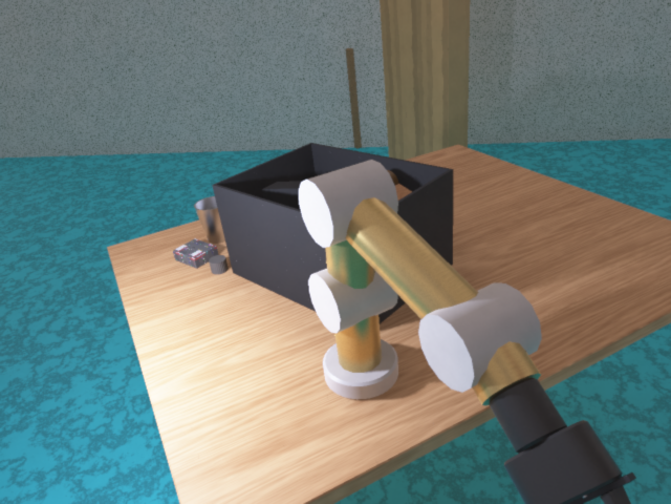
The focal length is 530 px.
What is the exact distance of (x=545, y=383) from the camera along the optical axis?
84.0cm

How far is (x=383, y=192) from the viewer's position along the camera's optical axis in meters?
0.690

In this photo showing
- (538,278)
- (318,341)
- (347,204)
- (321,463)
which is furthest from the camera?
(538,278)

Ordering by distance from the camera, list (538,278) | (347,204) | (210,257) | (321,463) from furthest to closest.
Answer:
(210,257)
(538,278)
(321,463)
(347,204)

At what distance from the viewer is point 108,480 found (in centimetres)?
153.9

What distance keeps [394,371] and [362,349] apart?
0.073 meters

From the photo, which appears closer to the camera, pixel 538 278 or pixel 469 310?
pixel 469 310

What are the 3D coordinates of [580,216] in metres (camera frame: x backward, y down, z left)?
(-1.281, -0.085, -0.595)

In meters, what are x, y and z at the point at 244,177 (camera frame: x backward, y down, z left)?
(-1.167, -0.163, 0.201)

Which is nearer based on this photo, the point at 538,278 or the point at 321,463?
the point at 321,463

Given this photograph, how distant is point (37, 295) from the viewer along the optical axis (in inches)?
99.27

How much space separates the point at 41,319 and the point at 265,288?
1664mm

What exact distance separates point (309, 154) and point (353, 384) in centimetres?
65.9

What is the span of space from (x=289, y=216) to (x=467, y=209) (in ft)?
1.946

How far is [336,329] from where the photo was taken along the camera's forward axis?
774 mm

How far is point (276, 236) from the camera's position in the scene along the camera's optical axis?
1034mm

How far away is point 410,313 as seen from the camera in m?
1.016

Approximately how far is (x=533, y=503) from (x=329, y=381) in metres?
0.384

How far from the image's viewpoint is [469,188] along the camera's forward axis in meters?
1.497

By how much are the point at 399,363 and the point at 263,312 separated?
0.317m

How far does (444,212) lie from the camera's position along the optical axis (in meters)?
1.066

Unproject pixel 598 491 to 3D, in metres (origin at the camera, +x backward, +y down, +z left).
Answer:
(-0.501, 0.227, -0.249)

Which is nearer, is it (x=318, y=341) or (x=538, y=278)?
(x=318, y=341)
